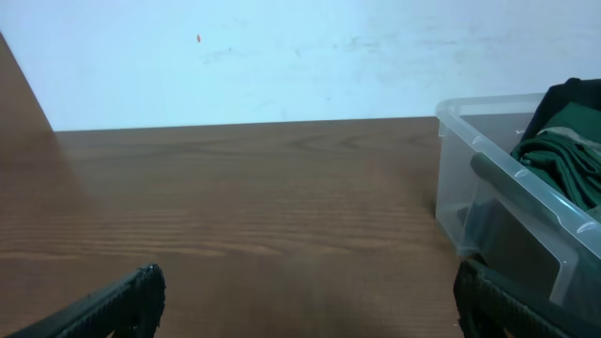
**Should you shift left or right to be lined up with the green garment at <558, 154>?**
Right.

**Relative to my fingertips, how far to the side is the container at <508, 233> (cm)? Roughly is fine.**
Estimate: 17 centimetres to the right.

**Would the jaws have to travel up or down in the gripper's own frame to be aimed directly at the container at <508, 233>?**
Move the gripper down.

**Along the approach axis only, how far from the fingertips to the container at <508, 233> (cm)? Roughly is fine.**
Approximately 13 centimetres.

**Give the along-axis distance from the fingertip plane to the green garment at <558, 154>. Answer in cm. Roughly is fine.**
11 centimetres more.

